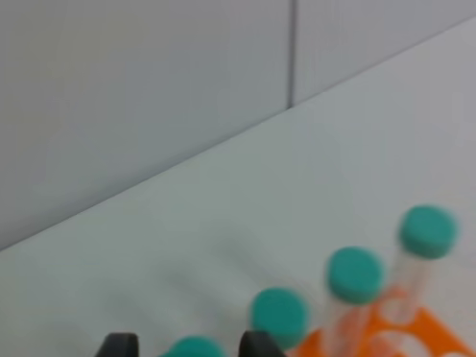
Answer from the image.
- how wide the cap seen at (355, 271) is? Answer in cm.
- approx. 2.0 cm
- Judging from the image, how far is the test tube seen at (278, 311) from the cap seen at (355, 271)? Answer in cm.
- approx. 3.5 cm
